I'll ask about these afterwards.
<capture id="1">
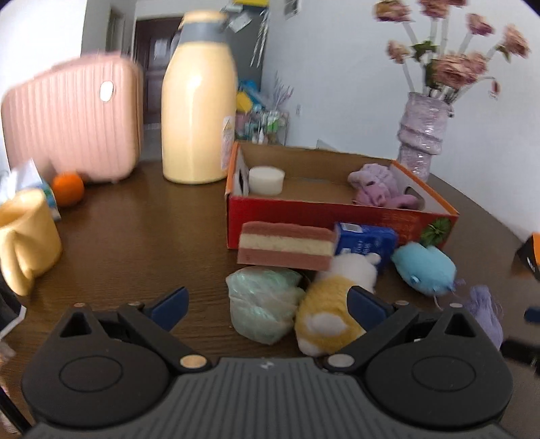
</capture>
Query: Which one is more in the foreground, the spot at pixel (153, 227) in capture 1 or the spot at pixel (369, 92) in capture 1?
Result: spot at pixel (153, 227) in capture 1
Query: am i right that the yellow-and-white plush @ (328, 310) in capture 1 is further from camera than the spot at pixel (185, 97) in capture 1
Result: No.
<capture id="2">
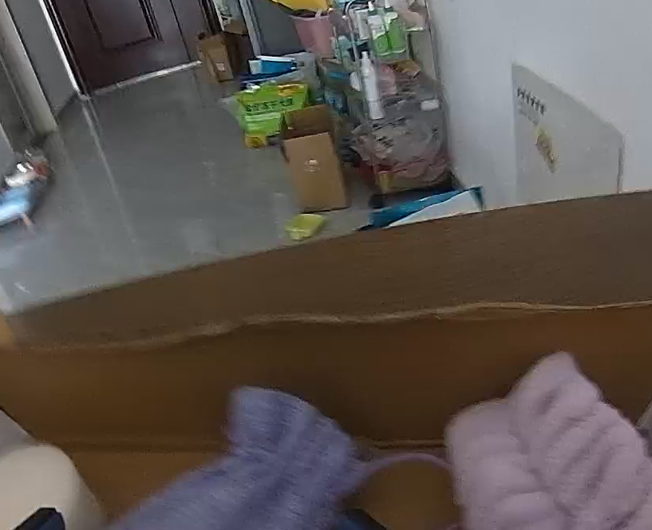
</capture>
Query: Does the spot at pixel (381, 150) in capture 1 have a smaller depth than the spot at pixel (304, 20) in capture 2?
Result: Yes.
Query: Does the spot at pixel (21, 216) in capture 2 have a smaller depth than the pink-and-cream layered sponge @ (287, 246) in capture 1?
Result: No.
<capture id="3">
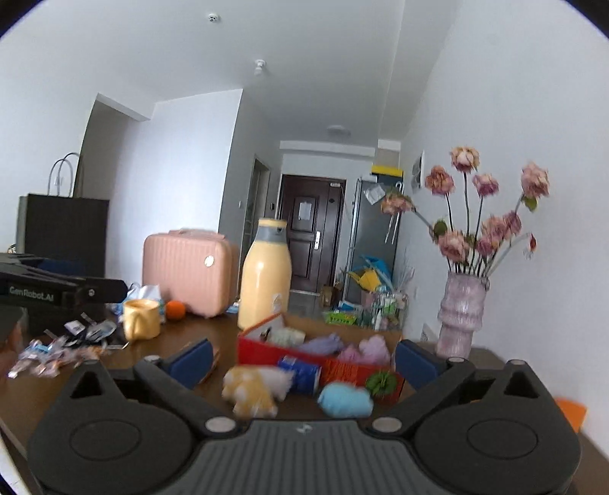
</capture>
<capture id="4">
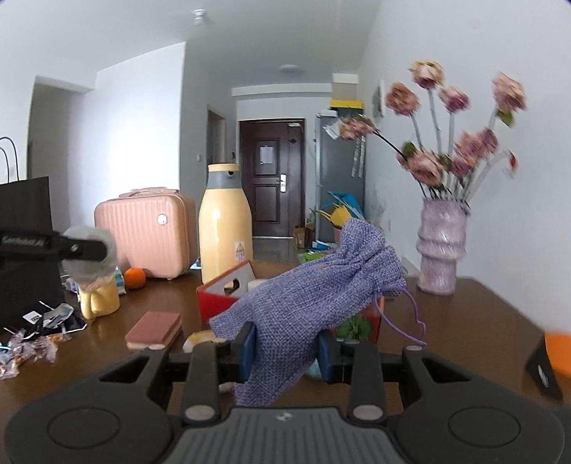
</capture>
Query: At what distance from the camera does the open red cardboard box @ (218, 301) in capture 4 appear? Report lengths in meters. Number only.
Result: 0.473
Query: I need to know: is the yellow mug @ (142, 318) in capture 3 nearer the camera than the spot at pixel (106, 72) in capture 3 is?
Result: Yes.
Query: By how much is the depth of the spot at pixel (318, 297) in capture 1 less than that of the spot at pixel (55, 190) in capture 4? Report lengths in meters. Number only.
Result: 2.910
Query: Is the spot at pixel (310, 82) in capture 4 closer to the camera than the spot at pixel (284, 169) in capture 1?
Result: No.
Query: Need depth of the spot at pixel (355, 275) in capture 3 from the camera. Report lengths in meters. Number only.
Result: 3.146
